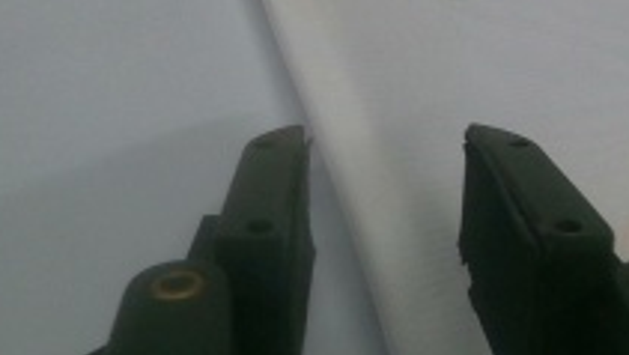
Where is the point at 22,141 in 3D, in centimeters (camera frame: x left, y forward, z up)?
(4.7, 10.5, 0.6)

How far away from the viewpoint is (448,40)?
15.4 cm

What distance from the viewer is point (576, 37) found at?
0.165m

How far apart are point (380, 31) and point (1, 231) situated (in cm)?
9.1

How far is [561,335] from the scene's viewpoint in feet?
0.245

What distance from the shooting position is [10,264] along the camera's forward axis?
0.314 feet

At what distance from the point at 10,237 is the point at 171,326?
4.5cm

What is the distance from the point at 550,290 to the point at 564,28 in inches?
4.45

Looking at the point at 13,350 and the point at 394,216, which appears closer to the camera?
the point at 13,350

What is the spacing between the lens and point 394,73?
14.3 centimetres

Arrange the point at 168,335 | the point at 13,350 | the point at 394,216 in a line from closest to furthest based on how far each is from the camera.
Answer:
the point at 168,335, the point at 13,350, the point at 394,216

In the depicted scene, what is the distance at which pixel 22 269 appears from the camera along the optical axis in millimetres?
96

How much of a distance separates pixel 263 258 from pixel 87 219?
0.041m

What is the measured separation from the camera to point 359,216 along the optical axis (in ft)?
0.392

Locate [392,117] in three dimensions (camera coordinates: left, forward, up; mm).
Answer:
(-16, 135, 13)

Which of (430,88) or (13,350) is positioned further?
(430,88)

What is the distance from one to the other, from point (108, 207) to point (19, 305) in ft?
0.064

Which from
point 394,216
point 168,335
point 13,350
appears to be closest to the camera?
point 168,335

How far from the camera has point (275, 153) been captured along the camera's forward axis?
0.095 m

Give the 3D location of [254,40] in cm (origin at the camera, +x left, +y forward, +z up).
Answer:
(1.3, 13.9, 3.0)

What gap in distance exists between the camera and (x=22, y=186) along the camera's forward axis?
0.329ft
